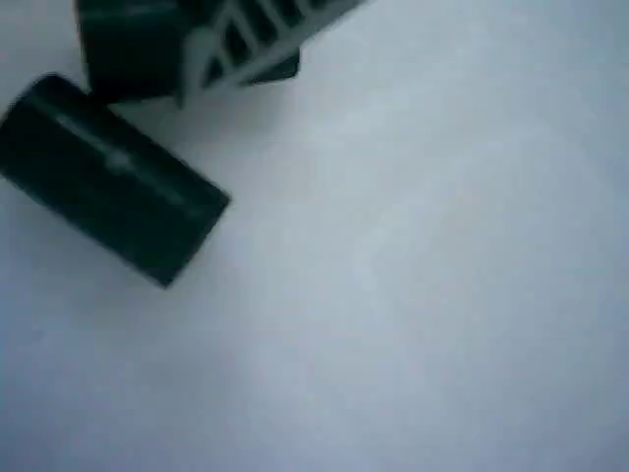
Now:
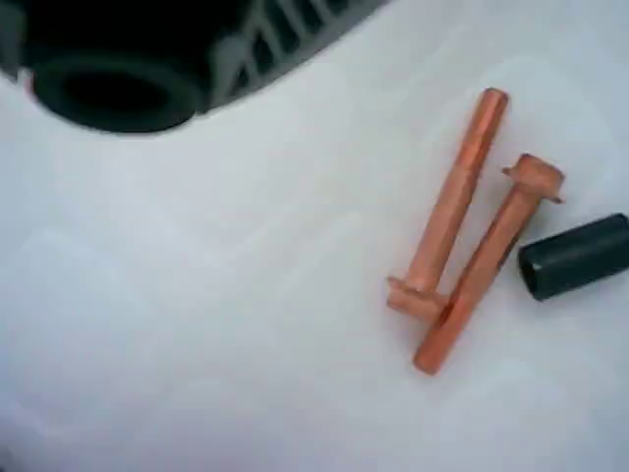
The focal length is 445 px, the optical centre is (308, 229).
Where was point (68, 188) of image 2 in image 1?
[275, 261]
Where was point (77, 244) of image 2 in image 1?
[273, 348]
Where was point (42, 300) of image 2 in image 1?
[213, 416]
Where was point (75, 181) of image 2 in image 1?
[287, 252]
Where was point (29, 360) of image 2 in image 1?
out of view
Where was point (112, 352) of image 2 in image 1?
out of view
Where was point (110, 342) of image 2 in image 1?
out of view
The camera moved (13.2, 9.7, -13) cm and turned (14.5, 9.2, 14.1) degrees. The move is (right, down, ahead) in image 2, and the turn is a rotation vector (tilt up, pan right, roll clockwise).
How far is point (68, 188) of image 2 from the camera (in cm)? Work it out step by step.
Same point in image 1: (275, 261)
Lens distortion: small
With the camera's turn undone = (275, 261) rotated by (-14.5, -9.2, -14.1) degrees = (222, 397)
Disparity in y = 397 - 188 = 209 px
Pixels from centre = 397 - 229 = 168 px
Depth = (focal length · move down - pixels from centre · move ahead) / disparity = (445 · 9.7 - 168 · (-13)) / 209 = (4316.5 - (-2184)) / 209 = 6500.5 / 209 = 31.1 cm
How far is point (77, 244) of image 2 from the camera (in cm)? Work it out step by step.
Same point in image 1: (273, 348)
Lens distortion: small
With the camera's turn undone = (273, 348) rotated by (-14.5, -9.2, -14.1) degrees = (241, 499)
Disparity in y = 499 - 244 = 255 px
Pixels from centre = 499 - 229 = 270 px
Depth = (focal length · move down - pixels from centre · move ahead) / disparity = (445 · 9.7 - 270 · (-13)) / 255 = (4316.5 - (-3510)) / 255 = 7826.5 / 255 = 30.7 cm
